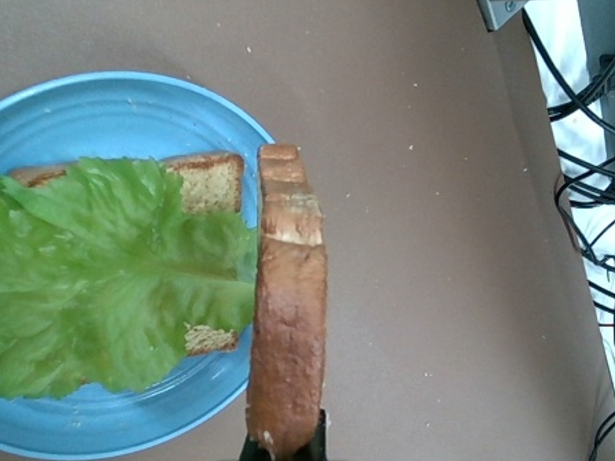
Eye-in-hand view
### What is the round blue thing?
It is a blue plate.

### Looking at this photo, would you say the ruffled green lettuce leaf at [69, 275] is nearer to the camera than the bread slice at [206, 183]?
yes

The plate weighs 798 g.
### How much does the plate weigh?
798 g

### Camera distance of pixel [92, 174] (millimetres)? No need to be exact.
221 mm

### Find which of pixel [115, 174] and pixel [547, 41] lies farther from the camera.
pixel [547, 41]

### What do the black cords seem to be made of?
They look like wires covered in black plastic or rubber.

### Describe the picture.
A gripper holds a slice of bread on edge beside a lettuce leaf that lies on another piece of bread on a blue plate, with black cables off to the right.

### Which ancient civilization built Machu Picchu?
The Inca

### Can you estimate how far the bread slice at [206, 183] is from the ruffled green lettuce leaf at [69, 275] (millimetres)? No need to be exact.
78 mm

